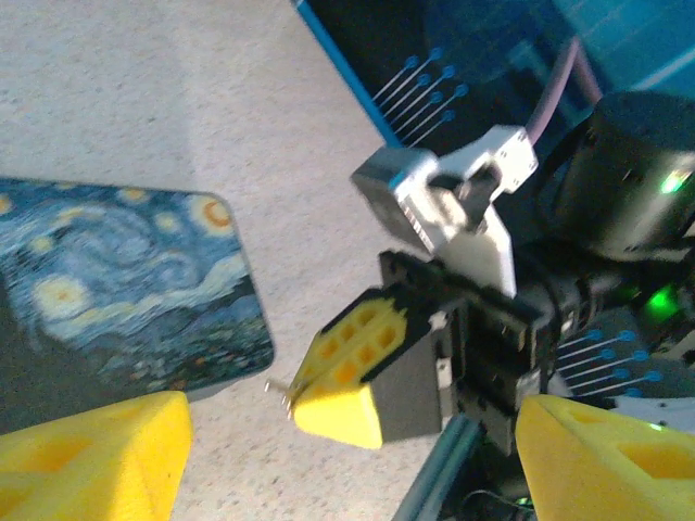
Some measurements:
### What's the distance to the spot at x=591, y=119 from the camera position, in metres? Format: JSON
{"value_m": 0.188}

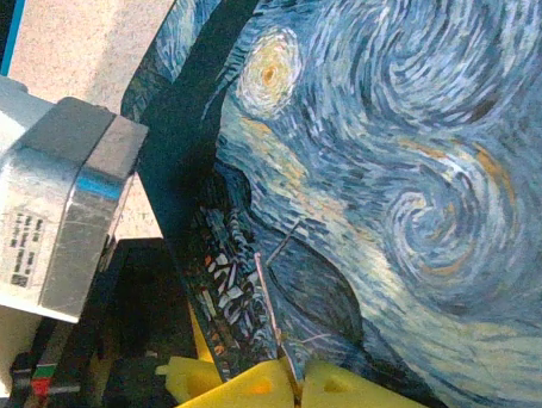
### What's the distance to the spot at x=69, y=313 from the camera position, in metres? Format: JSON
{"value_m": 0.105}

